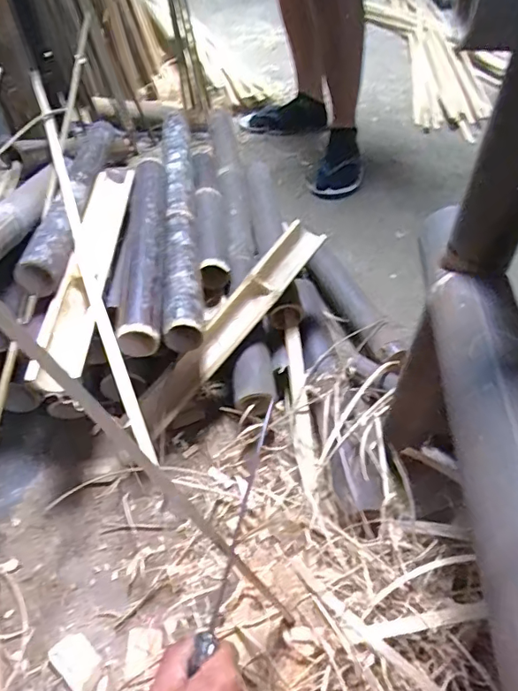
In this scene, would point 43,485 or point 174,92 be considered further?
point 174,92

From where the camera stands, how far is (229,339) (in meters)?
0.791

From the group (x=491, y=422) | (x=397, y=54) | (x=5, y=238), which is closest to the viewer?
(x=491, y=422)

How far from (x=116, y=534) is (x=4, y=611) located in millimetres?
155

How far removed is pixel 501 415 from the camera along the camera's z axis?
1.236ft

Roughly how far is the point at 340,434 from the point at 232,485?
17.9cm

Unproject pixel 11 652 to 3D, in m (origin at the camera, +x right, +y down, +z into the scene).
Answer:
(-0.291, 0.361, 0.587)

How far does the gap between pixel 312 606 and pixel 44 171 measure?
2.715 feet

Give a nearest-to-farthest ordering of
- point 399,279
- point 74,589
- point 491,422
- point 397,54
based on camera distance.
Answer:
point 491,422
point 74,589
point 399,279
point 397,54

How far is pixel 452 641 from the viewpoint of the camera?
1.763 feet

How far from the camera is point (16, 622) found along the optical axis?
623mm

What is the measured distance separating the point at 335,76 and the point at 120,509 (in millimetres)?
1311

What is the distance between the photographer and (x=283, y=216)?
1.059 m

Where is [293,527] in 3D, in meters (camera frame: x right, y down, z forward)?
(0.047, 0.253, 0.692)

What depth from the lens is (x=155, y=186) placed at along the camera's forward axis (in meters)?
0.932

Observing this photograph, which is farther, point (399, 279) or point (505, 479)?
point (399, 279)

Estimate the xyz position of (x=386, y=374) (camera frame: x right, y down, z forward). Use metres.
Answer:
(0.207, 0.047, 0.811)

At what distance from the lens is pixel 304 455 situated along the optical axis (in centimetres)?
74.0

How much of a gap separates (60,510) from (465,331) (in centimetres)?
59.1

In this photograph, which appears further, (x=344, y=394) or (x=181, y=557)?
(x=344, y=394)

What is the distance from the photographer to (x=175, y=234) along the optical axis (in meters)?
0.851

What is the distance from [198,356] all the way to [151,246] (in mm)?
194

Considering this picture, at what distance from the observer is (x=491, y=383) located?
39.8 centimetres
